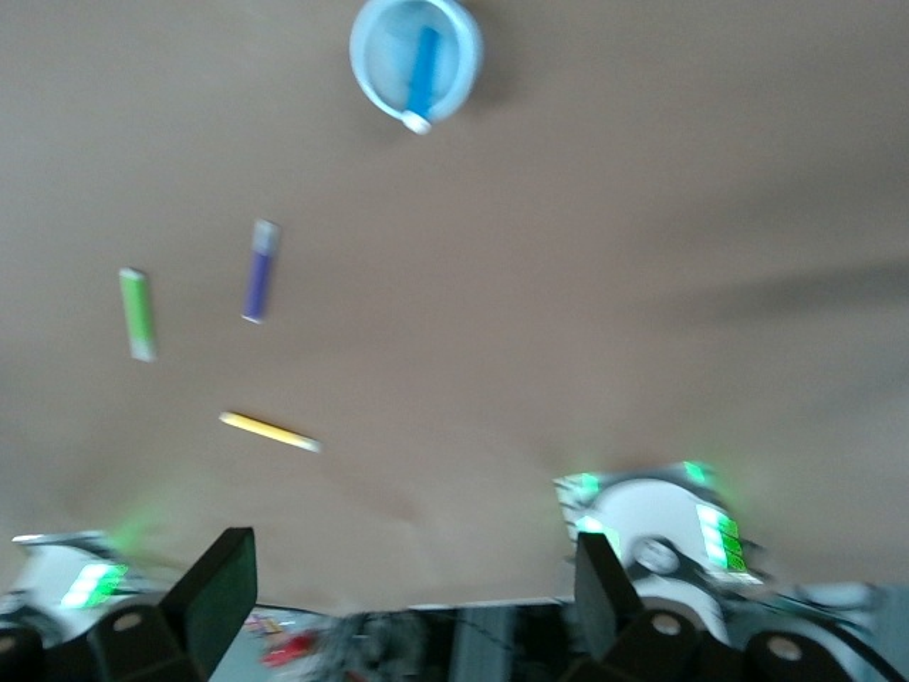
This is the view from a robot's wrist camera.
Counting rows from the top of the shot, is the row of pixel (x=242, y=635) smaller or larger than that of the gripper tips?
larger
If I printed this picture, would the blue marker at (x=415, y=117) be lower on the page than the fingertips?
no
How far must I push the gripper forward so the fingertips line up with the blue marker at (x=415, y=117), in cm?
29.0 cm
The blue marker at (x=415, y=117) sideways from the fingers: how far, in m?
0.020 m to the left
